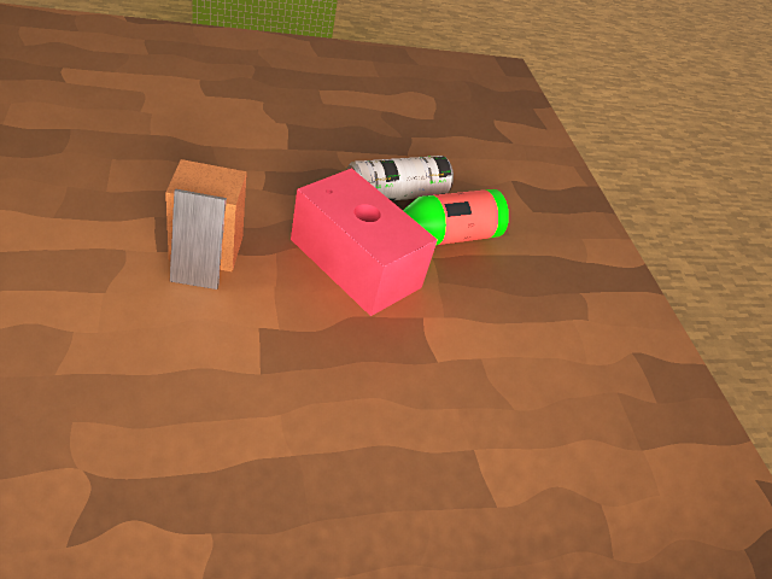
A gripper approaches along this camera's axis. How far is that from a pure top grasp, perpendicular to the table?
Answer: approx. 46 degrees
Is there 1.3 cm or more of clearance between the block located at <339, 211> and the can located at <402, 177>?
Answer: yes
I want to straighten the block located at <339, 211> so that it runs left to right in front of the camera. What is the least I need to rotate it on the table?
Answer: approx. 47 degrees
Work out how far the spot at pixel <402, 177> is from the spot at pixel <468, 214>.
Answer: approx. 10.1 cm
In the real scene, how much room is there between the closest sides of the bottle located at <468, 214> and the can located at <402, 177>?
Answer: approx. 3.0 cm
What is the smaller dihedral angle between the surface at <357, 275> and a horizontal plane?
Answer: approx. 90 degrees
